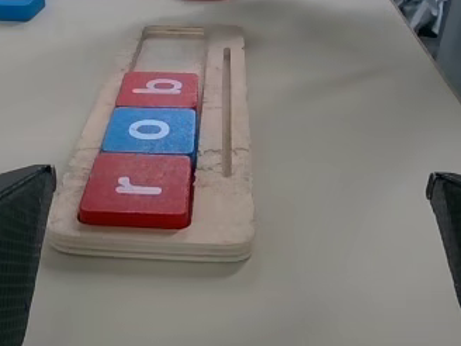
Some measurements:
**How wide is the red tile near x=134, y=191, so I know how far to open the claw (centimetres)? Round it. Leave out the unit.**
3

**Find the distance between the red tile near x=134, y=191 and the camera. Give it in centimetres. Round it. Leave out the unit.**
16

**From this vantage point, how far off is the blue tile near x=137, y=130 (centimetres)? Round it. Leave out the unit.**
18

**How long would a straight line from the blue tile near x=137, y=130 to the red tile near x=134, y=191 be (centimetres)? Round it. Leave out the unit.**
3

